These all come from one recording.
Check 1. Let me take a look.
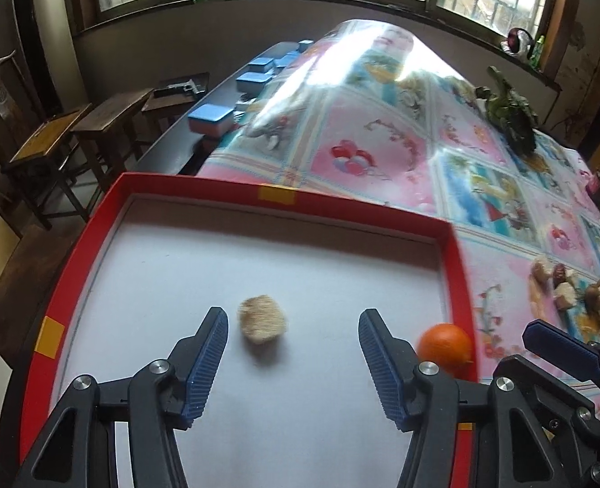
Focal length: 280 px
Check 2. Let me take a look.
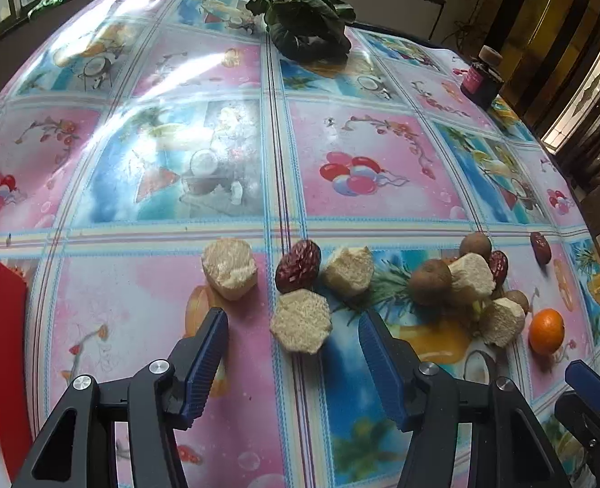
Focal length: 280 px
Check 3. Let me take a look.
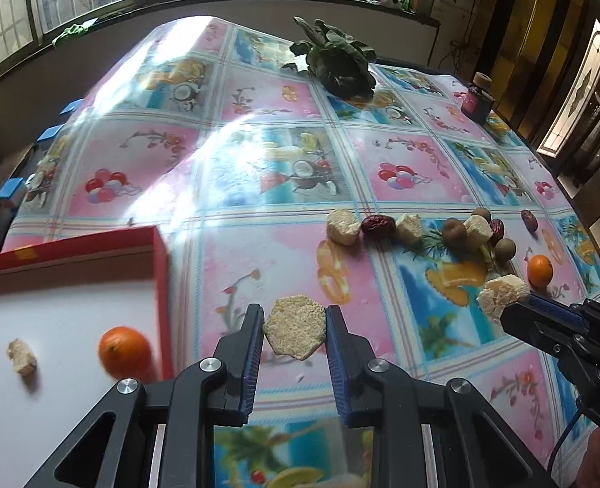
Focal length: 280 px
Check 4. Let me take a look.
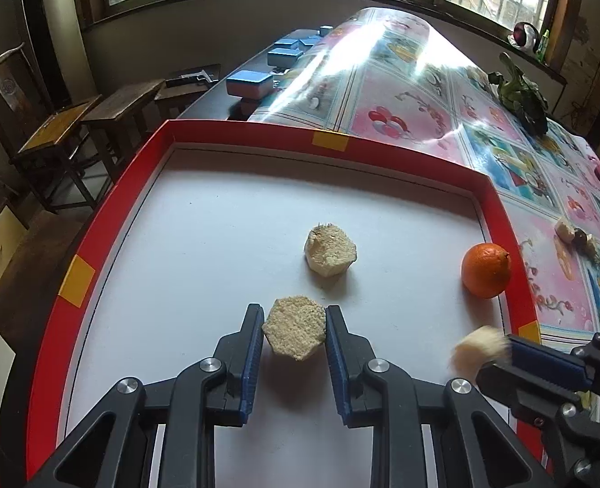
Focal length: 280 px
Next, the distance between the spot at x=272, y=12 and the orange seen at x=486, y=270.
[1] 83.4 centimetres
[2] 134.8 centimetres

2

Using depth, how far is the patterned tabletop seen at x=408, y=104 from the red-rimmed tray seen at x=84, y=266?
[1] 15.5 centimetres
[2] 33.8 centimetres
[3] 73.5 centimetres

2

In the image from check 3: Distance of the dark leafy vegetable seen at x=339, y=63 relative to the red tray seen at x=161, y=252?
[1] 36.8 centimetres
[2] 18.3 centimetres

1

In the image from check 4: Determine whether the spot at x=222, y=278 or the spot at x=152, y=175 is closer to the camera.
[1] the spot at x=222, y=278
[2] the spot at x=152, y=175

1

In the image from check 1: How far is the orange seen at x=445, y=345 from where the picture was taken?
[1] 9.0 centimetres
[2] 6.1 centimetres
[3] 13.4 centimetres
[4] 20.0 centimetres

3

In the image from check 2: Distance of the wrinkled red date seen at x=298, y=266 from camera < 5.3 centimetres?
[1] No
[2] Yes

1

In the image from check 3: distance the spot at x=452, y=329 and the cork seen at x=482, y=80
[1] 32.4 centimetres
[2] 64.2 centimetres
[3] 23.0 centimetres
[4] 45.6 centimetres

4

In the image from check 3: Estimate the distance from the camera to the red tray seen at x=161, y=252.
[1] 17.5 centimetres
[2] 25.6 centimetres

1

